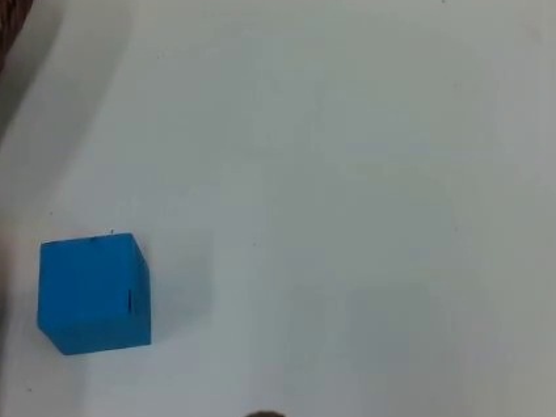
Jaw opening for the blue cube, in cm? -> 6.7 cm
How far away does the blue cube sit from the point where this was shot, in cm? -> 43.1 cm
